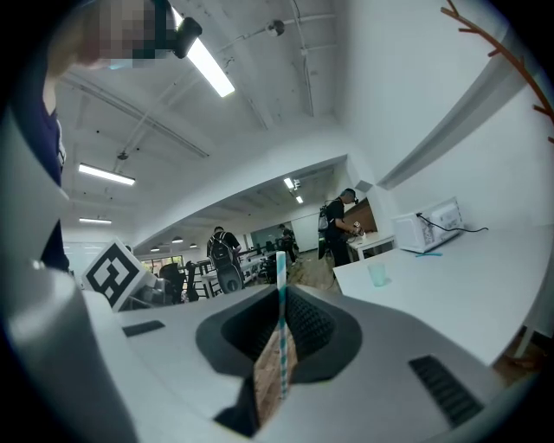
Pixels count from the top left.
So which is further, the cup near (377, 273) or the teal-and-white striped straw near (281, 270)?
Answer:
The cup.
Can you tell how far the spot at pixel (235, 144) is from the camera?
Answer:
8.2 feet.
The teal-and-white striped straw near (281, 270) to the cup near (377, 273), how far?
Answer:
2.0 feet.
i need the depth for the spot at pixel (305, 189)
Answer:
16.4 feet.
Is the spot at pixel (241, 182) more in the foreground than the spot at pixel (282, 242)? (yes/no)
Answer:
Yes.
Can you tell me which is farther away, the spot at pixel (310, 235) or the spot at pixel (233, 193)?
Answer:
The spot at pixel (310, 235).
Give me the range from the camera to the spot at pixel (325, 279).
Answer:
8.9 feet.
